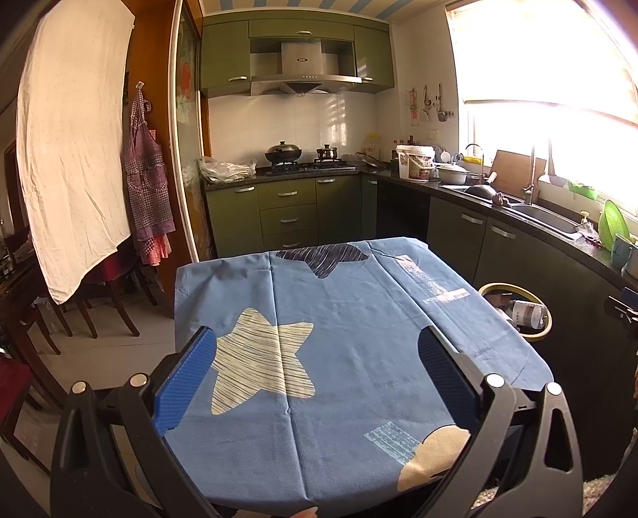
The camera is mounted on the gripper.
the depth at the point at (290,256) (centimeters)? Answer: 62.5 cm.
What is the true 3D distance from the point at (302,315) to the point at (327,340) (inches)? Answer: 3.1 in.
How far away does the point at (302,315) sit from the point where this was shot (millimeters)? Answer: 438 mm.
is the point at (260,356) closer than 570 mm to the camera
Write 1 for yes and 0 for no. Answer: 1
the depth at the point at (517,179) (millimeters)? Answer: 1017 mm.
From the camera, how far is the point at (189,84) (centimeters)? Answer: 123.1 cm.
